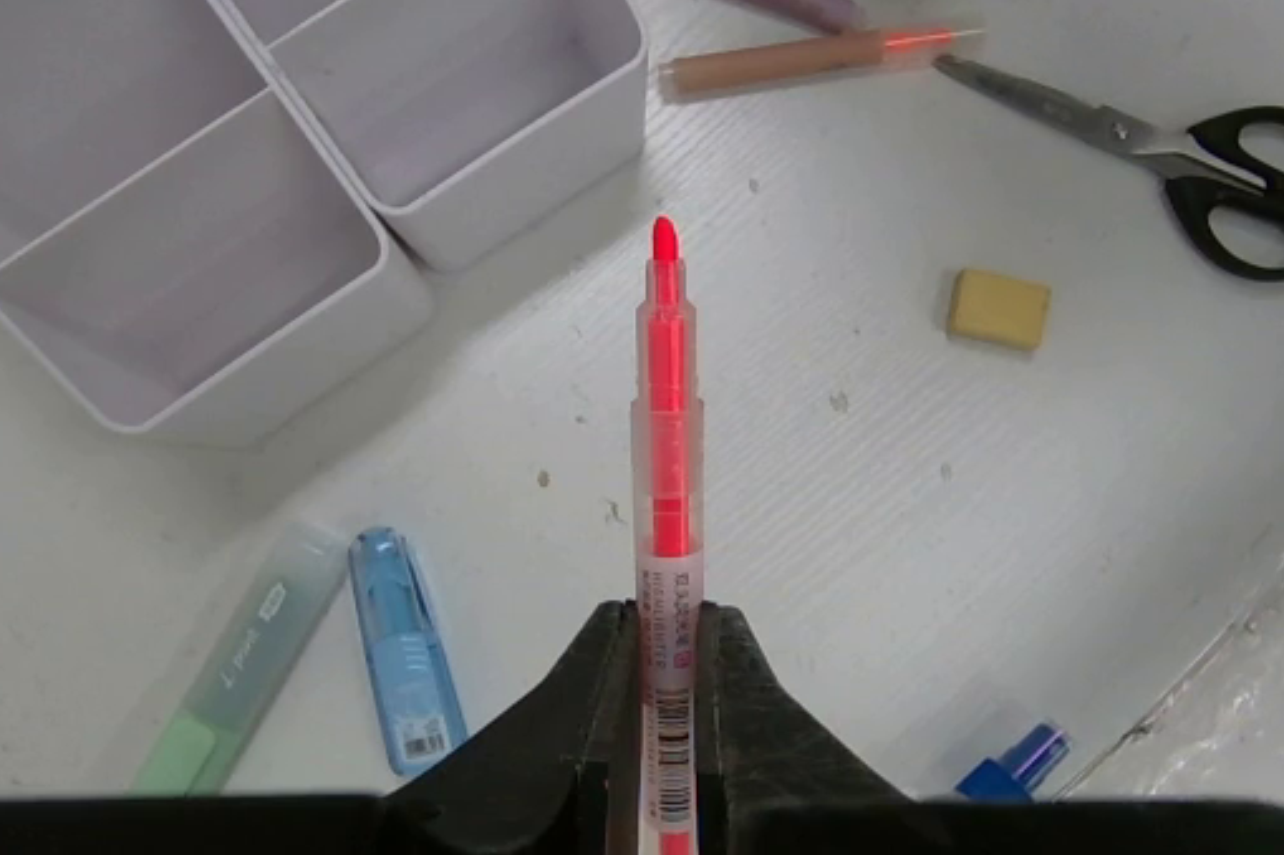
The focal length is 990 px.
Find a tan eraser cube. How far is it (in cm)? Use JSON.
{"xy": [1002, 311], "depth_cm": 34.7}
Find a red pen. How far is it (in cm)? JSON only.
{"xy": [667, 414], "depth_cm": 13.0}
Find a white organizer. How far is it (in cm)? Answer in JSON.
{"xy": [162, 124], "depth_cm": 31.4}
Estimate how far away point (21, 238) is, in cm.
29.5
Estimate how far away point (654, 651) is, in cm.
13.7
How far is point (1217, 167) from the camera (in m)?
0.358
